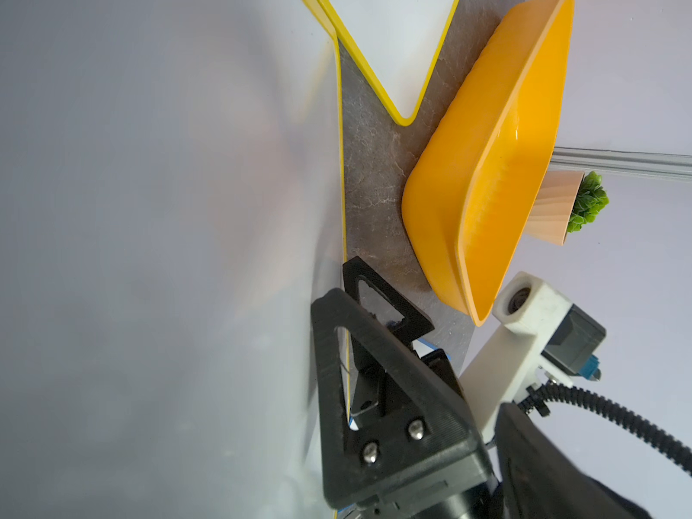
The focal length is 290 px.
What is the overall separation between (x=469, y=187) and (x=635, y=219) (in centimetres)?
66.3

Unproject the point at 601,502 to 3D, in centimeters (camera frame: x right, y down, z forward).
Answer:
(5.1, 4.5, 5.3)

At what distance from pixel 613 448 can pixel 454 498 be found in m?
0.716

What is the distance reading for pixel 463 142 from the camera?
238 millimetres

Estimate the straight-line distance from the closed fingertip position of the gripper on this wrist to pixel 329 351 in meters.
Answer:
0.033

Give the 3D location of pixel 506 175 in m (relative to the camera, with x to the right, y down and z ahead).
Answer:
(0.274, -0.134, 0.469)

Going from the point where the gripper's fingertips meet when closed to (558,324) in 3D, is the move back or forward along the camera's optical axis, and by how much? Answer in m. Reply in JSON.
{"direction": "forward", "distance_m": 0.033}

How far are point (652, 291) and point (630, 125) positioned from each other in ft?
1.071

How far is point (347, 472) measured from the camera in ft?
0.217

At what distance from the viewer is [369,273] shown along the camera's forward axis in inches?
7.62

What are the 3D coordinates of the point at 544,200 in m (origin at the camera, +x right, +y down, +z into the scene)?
(0.361, -0.100, 0.492)

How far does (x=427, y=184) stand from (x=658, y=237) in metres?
0.672

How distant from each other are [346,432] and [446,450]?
3.6 cm

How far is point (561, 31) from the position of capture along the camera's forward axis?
33.0 centimetres

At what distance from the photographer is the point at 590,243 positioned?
0.621 m

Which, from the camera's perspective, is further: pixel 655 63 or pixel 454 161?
pixel 655 63

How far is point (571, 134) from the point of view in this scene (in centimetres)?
61.5

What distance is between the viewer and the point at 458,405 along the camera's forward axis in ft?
0.310

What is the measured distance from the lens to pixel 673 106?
45.0 centimetres

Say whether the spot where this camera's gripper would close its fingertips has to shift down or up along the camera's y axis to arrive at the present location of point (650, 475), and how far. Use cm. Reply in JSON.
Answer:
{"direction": "down", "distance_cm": 34.5}

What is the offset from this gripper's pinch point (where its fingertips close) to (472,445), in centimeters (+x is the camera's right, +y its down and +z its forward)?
(2.8, 0.4, -0.9)

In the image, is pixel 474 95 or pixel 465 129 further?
pixel 474 95

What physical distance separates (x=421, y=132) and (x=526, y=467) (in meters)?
0.262

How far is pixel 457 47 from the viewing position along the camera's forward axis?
0.929 feet

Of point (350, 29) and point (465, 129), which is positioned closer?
point (350, 29)

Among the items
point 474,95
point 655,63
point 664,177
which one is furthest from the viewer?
point 664,177

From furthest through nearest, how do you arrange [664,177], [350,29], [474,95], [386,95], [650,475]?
[664,177] > [650,475] > [474,95] > [386,95] > [350,29]
